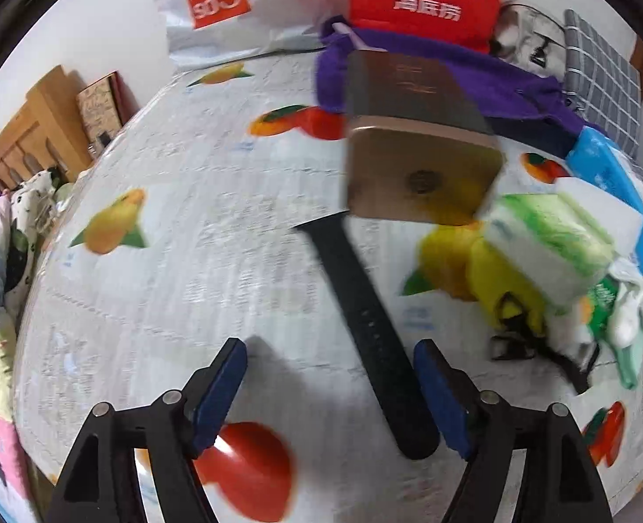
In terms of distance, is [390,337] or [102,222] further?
[102,222]

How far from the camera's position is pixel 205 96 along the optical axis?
0.246 meters

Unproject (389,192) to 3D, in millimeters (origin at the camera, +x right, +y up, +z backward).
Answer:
(35, 36, -134)

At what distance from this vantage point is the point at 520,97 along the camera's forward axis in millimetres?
254

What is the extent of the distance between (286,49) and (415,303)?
1.220 ft

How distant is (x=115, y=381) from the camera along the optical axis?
0.108 metres

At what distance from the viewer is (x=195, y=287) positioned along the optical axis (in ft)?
0.445

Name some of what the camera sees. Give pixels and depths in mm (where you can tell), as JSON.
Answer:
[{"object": "green tissue pack", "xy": [549, 240], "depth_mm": 77}, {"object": "black watch strap", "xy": [364, 328], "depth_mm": 123}, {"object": "white Miniso bag", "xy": [228, 11]}]

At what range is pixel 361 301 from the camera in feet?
0.424

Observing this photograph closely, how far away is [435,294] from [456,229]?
0.159 feet

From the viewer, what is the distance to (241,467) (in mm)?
92

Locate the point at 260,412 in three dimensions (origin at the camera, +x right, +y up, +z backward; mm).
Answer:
(-28, -67, -105)

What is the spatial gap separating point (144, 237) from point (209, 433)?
5.51 inches

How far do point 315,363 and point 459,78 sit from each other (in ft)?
1.226

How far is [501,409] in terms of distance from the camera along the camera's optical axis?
0.194ft

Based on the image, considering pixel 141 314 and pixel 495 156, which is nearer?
pixel 495 156

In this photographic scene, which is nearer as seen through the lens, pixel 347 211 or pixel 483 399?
pixel 483 399

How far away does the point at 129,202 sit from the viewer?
0.172 metres
